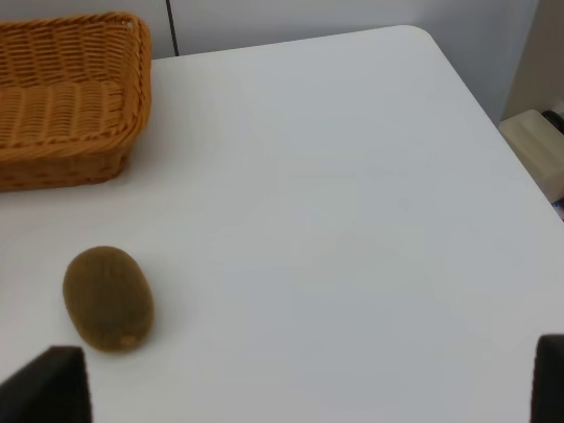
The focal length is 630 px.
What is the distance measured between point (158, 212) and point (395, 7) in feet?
1.124

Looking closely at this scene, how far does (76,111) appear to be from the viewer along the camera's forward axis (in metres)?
0.573

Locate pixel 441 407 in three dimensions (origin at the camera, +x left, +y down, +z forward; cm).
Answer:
(-9.8, 12.1, 39.3)

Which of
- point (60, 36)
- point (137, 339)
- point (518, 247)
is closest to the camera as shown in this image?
point (137, 339)

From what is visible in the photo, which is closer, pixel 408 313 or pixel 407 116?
pixel 408 313

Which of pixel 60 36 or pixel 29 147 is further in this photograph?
pixel 60 36

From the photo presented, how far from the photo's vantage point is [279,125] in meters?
0.570

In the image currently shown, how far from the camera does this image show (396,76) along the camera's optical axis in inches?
24.39

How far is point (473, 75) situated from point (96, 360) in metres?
0.543

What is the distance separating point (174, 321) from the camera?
0.435m

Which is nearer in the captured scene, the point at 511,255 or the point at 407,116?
the point at 511,255

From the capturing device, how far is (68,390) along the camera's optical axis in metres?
0.111

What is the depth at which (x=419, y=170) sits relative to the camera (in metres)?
0.534

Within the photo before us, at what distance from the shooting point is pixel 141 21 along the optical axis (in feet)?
1.855

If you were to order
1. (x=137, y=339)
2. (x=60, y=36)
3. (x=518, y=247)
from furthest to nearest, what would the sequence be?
1. (x=60, y=36)
2. (x=518, y=247)
3. (x=137, y=339)

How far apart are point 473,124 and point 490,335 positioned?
0.221m

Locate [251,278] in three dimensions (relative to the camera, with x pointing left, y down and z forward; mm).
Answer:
(22, 48, 459)

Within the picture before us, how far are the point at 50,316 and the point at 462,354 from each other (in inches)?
10.87

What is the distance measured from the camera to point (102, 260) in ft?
1.348

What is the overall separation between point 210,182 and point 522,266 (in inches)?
9.85

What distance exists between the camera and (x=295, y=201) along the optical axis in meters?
0.509

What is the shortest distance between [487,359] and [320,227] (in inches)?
6.07

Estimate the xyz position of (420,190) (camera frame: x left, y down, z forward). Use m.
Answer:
(-0.113, -0.017, 0.518)
